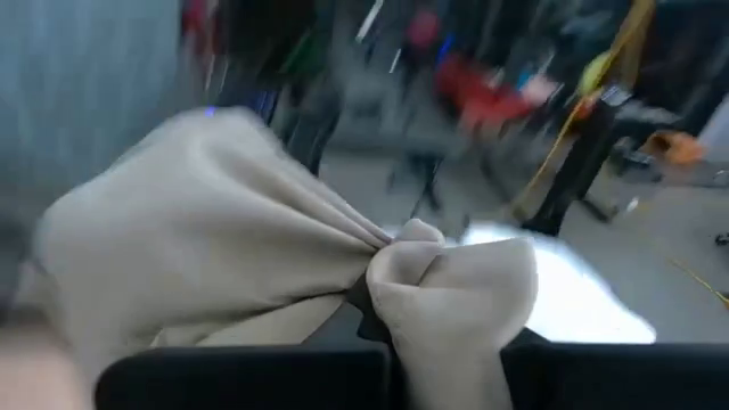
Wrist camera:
Compare the depth of pixel (457, 296) and pixel (710, 376). Which is farther?
1) pixel (457, 296)
2) pixel (710, 376)
1
How far from pixel (391, 189) is pixel (710, 376)?
1) 382.8 centimetres
2) 241.4 centimetres
2
is pixel (391, 189) more distant from the lens than pixel (424, 257)
1) Yes
2) No
1
In terms of depth, which comes first from the camera: pixel (375, 319) or pixel (316, 372)?
1) pixel (316, 372)
2) pixel (375, 319)
1
the depth at pixel (351, 142)?
1) 592.6 centimetres
2) 282.4 centimetres
3) 134.6 centimetres
2
Could you work out the distance between pixel (316, 372) and pixel (375, 319)?
1) 3.3 centimetres
2) 0.5 centimetres
3) 1.0 centimetres
4) 1.8 centimetres
1
